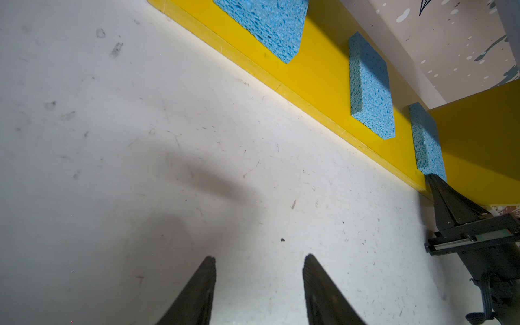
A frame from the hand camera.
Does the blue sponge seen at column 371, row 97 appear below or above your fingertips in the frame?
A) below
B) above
B) above
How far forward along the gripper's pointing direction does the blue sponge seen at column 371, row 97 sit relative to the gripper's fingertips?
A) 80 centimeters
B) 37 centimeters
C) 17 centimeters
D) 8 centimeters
C) 17 centimeters
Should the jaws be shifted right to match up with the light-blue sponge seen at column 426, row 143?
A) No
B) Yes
B) Yes
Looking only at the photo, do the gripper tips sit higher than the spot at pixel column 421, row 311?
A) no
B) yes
B) yes
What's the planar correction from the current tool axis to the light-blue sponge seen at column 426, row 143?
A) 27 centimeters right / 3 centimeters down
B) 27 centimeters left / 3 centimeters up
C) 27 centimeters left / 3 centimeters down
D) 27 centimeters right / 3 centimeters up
A) 27 centimeters right / 3 centimeters down
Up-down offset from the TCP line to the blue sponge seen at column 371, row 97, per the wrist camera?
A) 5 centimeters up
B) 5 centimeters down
A) 5 centimeters up
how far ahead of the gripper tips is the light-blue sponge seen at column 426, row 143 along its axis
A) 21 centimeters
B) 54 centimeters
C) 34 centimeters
A) 21 centimeters
